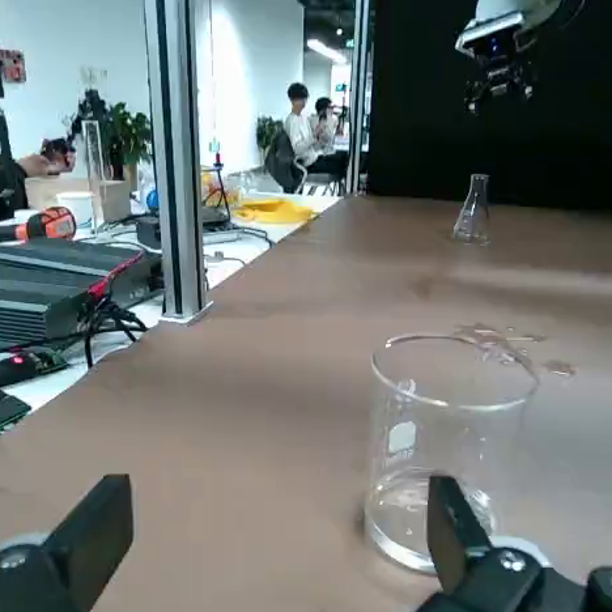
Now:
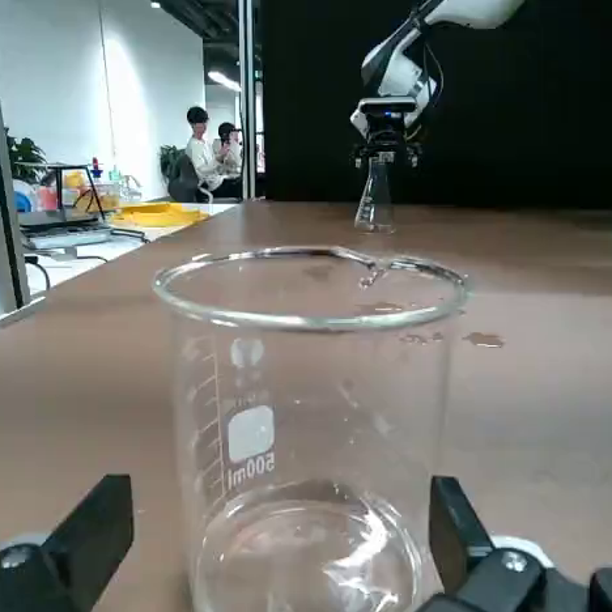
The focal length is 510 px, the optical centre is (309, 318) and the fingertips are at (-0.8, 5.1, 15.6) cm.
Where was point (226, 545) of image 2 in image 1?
[383, 498]
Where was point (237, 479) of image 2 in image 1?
[391, 461]
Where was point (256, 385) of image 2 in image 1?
[408, 409]
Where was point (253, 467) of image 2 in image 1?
[400, 456]
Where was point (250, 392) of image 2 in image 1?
[404, 413]
